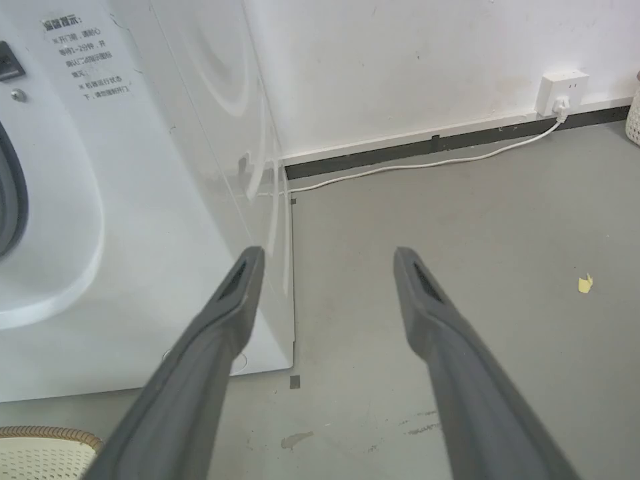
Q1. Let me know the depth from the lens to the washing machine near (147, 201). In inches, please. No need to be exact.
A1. 10 inches.

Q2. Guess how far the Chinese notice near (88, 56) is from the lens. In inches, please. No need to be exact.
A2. 7 inches.

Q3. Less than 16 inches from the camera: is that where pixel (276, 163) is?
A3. No.

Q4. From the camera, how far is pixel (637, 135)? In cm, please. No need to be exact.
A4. 74 centimeters.

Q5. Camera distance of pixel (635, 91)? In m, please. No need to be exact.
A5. 0.78 meters.

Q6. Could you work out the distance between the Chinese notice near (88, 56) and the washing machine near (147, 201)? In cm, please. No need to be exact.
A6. 11 centimeters.

